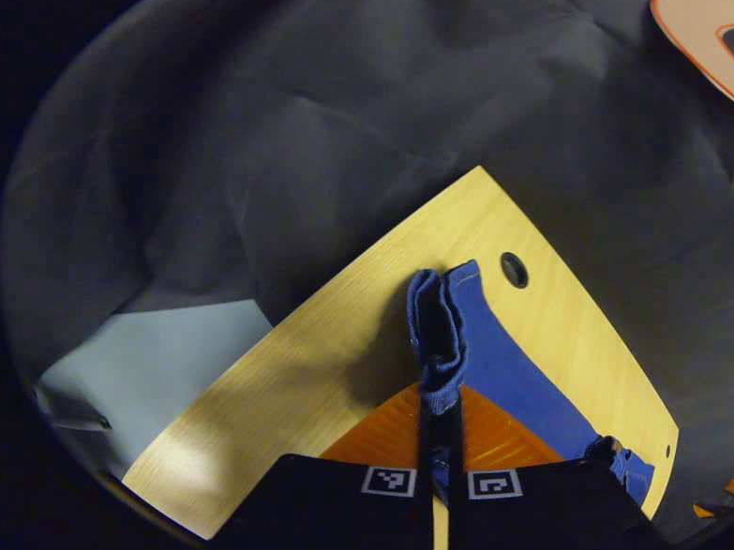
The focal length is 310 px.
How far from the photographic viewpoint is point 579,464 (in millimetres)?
53

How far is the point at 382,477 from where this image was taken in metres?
0.07

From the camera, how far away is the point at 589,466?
5.1 centimetres

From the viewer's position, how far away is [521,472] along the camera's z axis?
0.06 meters

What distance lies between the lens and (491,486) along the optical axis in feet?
0.19

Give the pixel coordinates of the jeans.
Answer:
(443, 332)

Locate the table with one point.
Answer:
[293,379]
